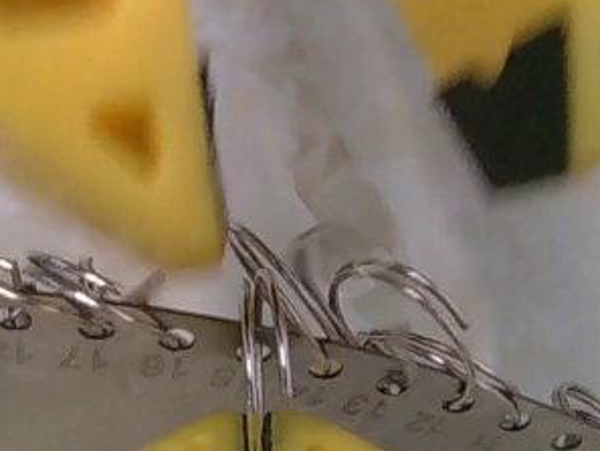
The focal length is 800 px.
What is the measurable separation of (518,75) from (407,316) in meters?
0.148

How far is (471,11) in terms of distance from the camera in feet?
0.286

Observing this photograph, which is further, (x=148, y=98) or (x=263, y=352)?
(x=263, y=352)

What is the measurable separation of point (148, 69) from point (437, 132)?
0.668ft

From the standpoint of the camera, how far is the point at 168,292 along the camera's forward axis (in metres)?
0.204

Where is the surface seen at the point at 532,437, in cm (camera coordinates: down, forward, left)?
(3.0, 11.7, -3.3)

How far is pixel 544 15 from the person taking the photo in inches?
3.02

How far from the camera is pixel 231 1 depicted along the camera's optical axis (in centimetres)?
24.7

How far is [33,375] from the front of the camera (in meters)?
0.100

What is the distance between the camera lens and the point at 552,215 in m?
0.255

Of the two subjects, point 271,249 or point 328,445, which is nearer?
point 328,445

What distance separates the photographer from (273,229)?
8.73 inches

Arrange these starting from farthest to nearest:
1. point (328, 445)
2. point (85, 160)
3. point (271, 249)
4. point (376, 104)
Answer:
point (376, 104), point (271, 249), point (328, 445), point (85, 160)

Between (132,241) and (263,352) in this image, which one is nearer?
(132,241)

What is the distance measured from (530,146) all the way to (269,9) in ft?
0.595

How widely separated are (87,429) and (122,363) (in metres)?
0.013

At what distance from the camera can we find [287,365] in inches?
4.06

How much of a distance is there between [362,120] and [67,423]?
6.28 inches

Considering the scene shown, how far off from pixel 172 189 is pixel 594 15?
0.042 m

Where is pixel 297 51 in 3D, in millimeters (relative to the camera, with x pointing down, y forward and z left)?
(-55, 248, 1)

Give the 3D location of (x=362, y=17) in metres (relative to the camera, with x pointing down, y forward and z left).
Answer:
(-0.069, 0.262, -0.021)

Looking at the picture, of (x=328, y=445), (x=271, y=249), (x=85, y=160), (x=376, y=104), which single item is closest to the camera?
(x=85, y=160)

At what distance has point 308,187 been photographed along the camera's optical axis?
0.230m
